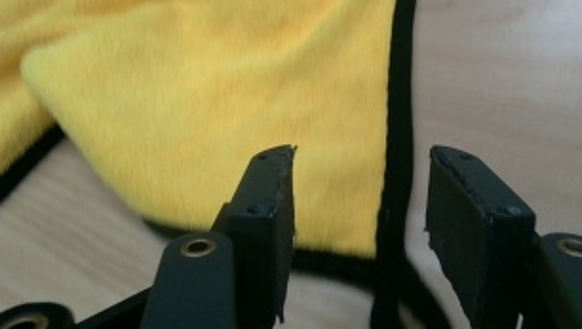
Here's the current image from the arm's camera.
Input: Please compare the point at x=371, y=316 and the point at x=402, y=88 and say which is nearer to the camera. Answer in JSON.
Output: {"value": "point at x=371, y=316"}
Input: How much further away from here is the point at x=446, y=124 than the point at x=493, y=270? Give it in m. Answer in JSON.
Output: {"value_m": 0.094}
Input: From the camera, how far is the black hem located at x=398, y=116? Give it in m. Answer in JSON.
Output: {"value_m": 0.171}
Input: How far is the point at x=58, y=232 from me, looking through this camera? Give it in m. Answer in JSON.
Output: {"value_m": 0.190}
